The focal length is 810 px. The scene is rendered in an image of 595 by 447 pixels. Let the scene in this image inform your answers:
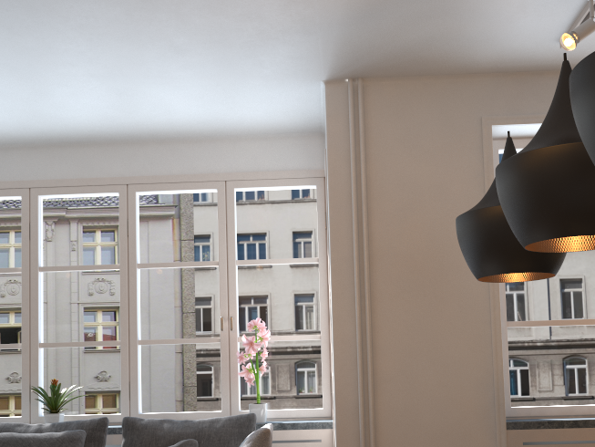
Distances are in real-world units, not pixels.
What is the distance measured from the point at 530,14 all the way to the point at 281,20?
120 centimetres

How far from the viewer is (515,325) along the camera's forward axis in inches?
186

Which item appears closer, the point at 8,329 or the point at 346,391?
the point at 346,391

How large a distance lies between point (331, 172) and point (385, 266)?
62 cm

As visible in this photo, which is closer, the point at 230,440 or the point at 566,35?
the point at 566,35

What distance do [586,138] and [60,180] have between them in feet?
15.4

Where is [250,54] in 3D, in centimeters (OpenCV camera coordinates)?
(-25, -88, 438)

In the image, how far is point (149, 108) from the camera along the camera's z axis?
16.9ft

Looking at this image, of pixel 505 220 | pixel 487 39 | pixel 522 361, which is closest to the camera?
pixel 505 220

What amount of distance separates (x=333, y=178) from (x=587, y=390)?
48111 millimetres

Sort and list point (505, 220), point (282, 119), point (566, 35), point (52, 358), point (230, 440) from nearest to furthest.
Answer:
point (505, 220)
point (566, 35)
point (230, 440)
point (282, 119)
point (52, 358)

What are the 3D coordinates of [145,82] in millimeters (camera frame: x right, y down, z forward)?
(-868, -794, 4723)

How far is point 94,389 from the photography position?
59373 millimetres

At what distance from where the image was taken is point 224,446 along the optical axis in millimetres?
4643

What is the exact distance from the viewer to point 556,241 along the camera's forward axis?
2387 mm

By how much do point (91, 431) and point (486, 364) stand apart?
238cm

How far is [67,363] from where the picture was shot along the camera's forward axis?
2364 inches

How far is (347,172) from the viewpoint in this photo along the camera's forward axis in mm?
4678

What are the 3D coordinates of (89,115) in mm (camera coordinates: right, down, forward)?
(-1319, -678, 5235)

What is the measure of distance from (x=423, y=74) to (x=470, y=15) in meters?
0.74

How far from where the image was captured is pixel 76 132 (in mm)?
5563

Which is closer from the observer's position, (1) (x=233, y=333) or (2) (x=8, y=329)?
(1) (x=233, y=333)

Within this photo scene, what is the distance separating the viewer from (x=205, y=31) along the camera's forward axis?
4101mm
